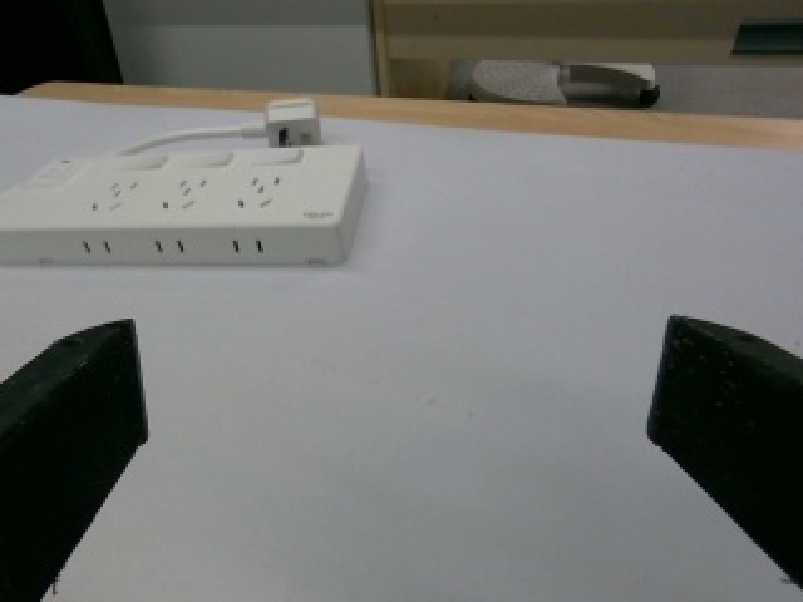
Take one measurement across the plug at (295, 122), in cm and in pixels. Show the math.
Actual size ≈ 3.2 cm
Opposite edges: (267, 122), (317, 122)
Size in the image = 317 − 267 = 50 px
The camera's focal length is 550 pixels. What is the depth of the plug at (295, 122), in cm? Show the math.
Depth = focal length × actual size ÷ size in the image = 550 × 3.2 ÷ 50 = 35.2 cm
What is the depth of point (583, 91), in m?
1.881
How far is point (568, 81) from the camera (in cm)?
186.5
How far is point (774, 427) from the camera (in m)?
0.073
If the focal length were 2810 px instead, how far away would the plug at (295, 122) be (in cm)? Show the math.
Depth = focal length × actual size ÷ size in the image = 2810 × 3.2 ÷ 50 = 179.8 cm
